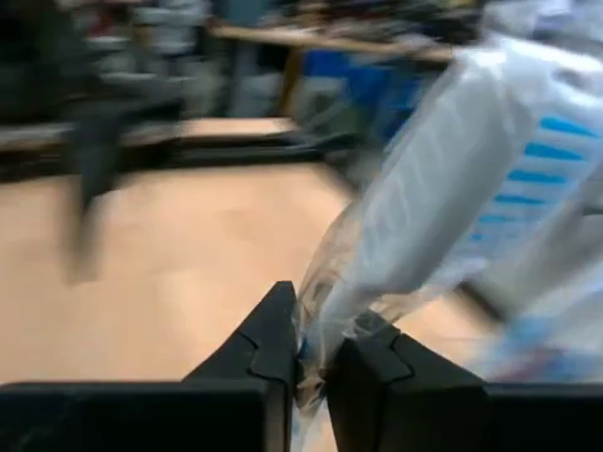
The wrapper near <462, 188> sits 2.5 inches from the camera.
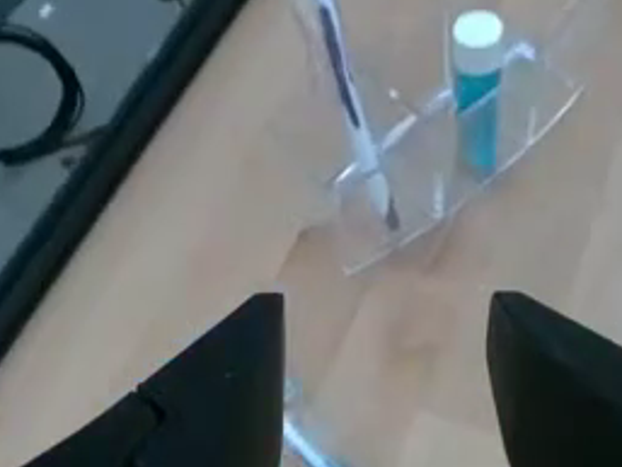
The white cap near <477, 32> sits 13.7 inches from the camera.
